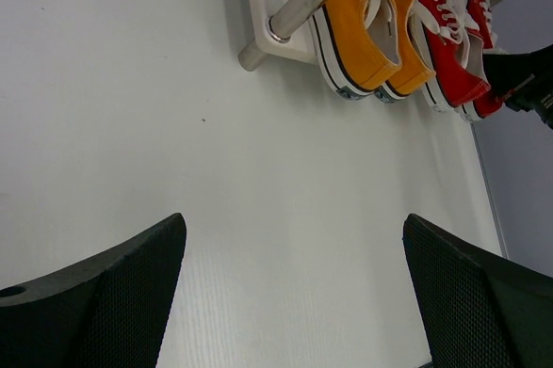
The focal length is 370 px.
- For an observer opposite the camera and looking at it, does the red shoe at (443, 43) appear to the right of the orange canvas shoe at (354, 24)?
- No.
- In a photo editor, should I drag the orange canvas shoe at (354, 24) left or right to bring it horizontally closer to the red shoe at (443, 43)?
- Right.
